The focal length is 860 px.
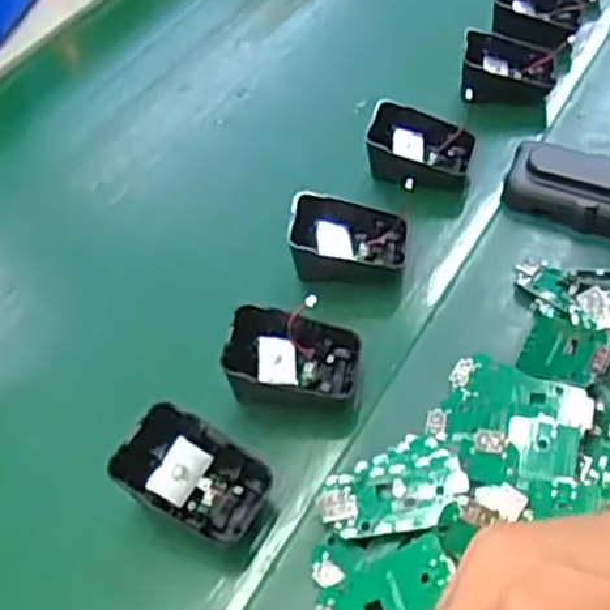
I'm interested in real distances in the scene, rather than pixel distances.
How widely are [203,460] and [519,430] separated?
153mm

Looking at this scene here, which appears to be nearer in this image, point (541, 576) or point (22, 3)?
point (541, 576)

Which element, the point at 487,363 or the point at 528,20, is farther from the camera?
the point at 528,20

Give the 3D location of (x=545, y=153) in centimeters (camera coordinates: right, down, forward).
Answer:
(14.8, -9.3, 51.1)

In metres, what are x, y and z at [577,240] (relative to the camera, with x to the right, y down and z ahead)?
(0.166, -0.038, 0.507)

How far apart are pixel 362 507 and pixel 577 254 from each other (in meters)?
0.21

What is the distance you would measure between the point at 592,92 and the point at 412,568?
0.36m

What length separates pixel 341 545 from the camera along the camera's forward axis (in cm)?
40.8

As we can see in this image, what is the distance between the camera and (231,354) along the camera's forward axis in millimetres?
454

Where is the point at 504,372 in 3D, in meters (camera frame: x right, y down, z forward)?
(0.103, 0.034, 0.441)

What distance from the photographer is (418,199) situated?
550 millimetres

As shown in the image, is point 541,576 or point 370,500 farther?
point 370,500

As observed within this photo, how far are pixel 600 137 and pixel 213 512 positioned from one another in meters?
0.34

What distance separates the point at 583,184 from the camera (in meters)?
0.50

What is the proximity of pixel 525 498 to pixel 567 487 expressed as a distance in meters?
0.02

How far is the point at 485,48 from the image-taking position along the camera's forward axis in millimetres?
588

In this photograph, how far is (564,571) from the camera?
22.0 centimetres

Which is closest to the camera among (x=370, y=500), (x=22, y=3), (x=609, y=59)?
(x=370, y=500)

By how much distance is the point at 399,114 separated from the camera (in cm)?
55.4

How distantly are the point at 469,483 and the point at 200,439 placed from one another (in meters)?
0.13

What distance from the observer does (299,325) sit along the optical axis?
0.47 meters

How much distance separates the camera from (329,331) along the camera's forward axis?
472mm

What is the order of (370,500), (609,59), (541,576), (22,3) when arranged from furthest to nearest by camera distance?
(22,3), (609,59), (370,500), (541,576)
